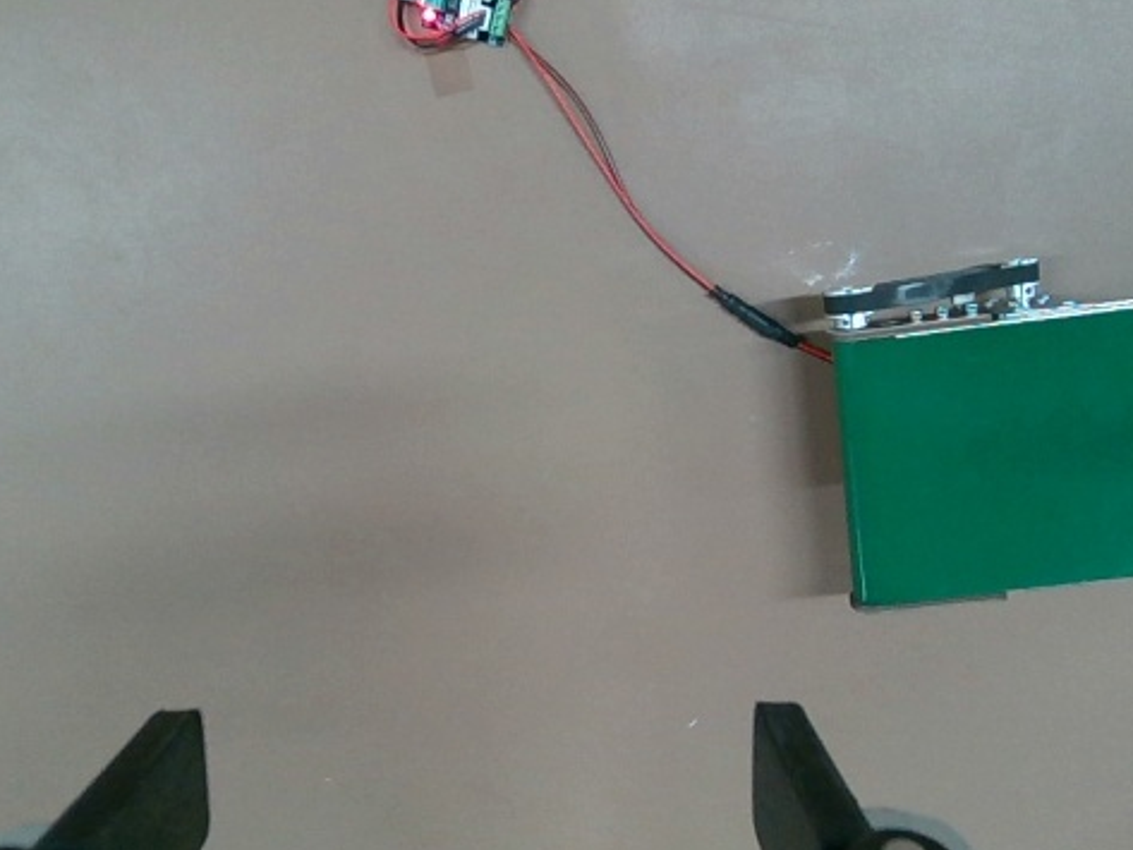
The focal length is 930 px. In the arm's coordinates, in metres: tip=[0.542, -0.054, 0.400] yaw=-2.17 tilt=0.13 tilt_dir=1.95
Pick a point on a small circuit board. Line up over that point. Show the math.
Small circuit board: at (465, 8)
Spot straight below the gripper: (575, 347)
Offset right in the picture ~ -0.059 m
Offset up in the picture ~ 0.196 m
Picture right, in the arm's axes = (cos(yaw), sin(yaw)) = (cos(-2.17), sin(-2.17)) = (-0.564, -0.826)
Picture up, in the arm's axes = (-sin(yaw), cos(yaw)) = (0.826, -0.564)
Move = offset right * picture right + offset up * picture up = -0.059 * (-0.564, -0.826) + 0.196 * (0.826, -0.564) = (0.195, -0.062) m
Goal = tip + move = (0.542, -0.054) + (0.195, -0.062) = (0.737, -0.116) m
Distance to move = sqrt(0.195**2 + (-0.062)**2) = 0.205 m
Lined up before the move (within 0.02 m)? 0.205 >= 0.02, so no
